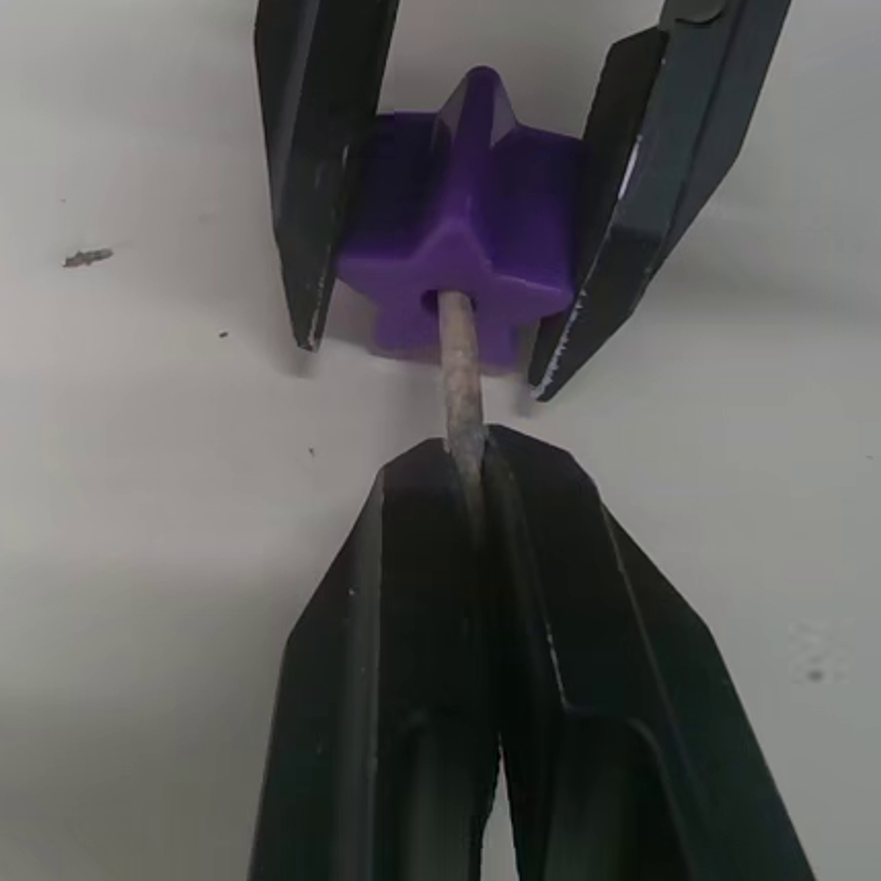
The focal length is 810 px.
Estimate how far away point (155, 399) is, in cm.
11.3
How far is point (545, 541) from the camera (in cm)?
6.9
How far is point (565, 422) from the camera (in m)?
0.118
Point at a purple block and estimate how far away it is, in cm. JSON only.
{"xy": [465, 208], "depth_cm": 9.8}
